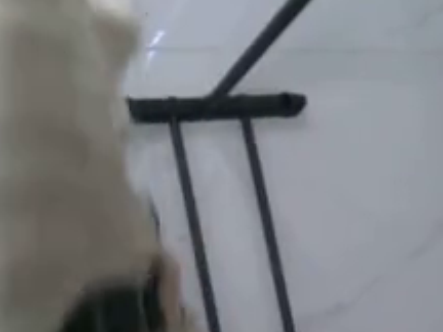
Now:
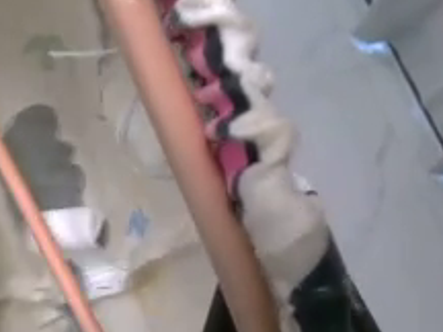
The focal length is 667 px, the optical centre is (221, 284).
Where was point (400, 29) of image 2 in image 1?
out of view
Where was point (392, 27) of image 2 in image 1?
out of view
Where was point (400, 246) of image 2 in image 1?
out of view
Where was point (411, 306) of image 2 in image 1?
out of view
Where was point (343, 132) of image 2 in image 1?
[435, 119]
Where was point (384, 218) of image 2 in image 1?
out of view
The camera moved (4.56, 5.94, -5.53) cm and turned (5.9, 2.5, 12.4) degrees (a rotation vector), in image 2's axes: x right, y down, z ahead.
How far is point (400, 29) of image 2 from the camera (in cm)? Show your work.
In image 1: out of view, so can't triangulate
Estimated depth ≈ 158.6 cm
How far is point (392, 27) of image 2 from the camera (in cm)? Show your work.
In image 1: out of view, so can't triangulate
Estimated depth ≈ 158.6 cm
